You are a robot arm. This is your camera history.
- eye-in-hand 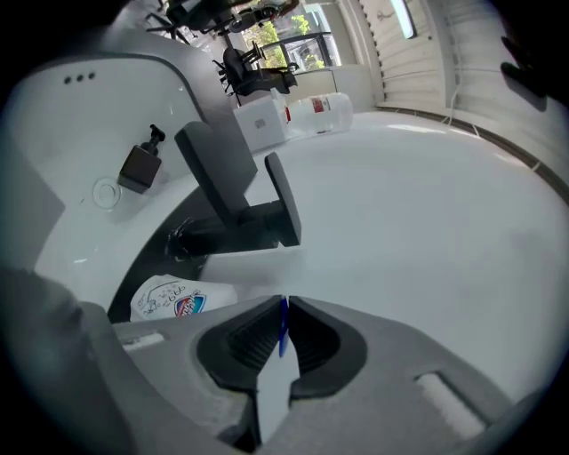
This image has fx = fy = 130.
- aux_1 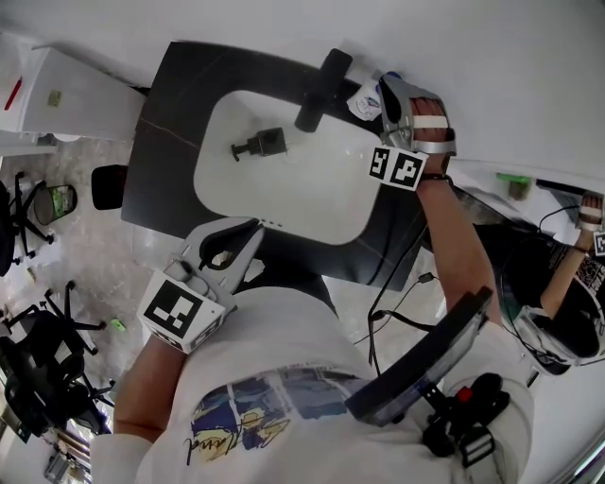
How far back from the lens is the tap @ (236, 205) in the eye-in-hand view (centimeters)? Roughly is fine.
around 14cm
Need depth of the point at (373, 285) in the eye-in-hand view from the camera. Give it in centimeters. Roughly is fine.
around 13cm
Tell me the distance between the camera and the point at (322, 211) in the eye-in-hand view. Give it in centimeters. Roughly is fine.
around 24cm
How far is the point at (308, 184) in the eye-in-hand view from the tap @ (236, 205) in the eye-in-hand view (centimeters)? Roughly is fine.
around 23cm
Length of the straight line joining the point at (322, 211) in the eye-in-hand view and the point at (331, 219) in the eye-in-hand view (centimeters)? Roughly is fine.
around 3cm
